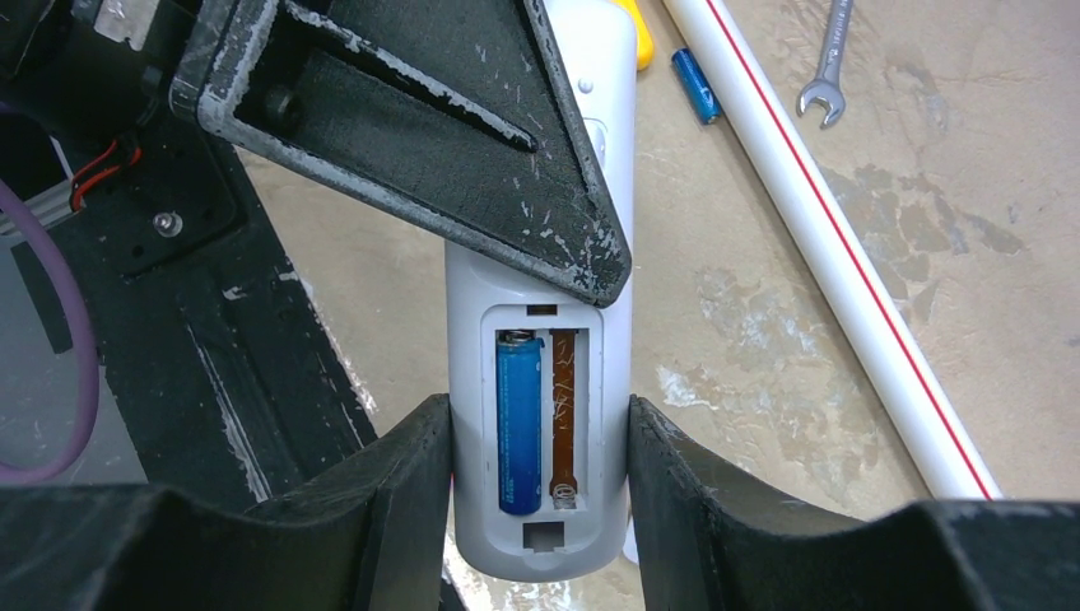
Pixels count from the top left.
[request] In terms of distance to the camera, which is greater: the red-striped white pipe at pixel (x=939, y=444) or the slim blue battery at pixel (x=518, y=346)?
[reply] The red-striped white pipe.
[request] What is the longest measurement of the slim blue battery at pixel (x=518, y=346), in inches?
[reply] About 1.7 inches.
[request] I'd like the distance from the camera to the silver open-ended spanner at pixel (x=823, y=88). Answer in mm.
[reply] About 299 millimeters.
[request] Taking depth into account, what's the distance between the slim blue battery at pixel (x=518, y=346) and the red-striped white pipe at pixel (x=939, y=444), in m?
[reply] About 0.225 meters.
